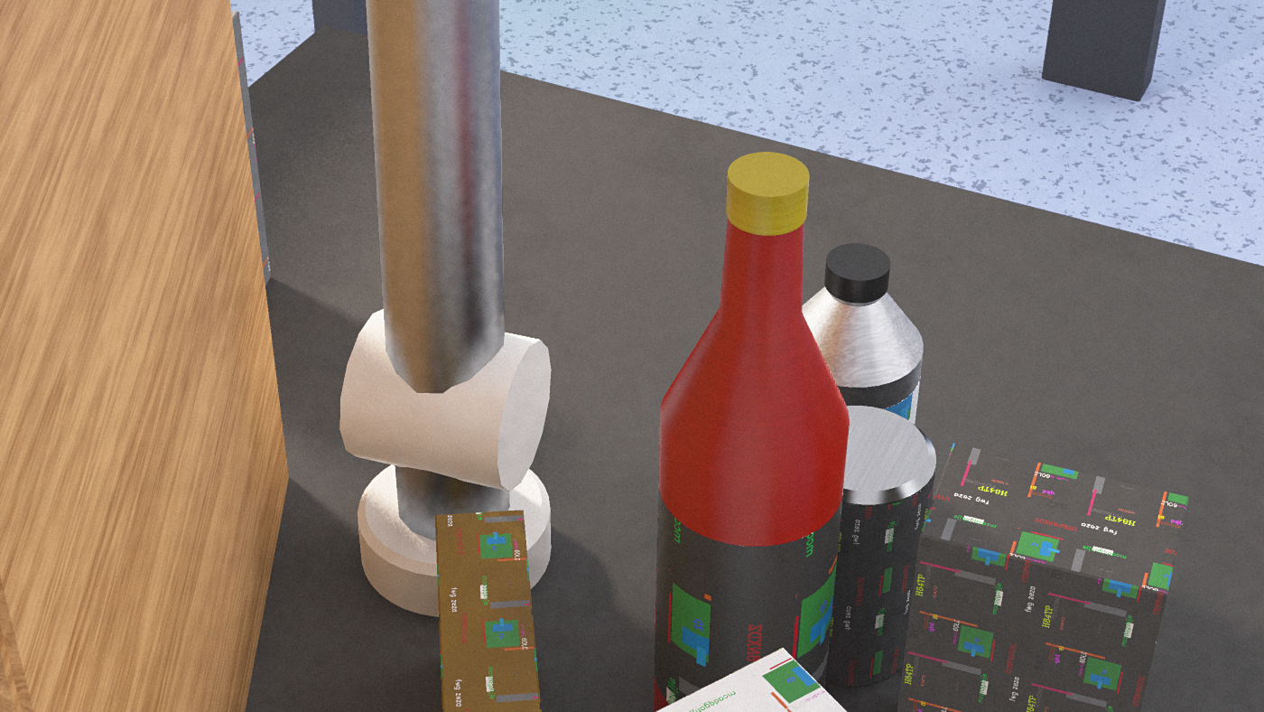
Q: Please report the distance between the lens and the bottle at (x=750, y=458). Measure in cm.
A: About 80.7 centimetres.
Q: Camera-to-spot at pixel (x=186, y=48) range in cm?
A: About 82.3 centimetres.
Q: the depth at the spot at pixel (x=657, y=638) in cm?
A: About 90.5 centimetres.
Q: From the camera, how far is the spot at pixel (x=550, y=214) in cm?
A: About 127.9 centimetres.
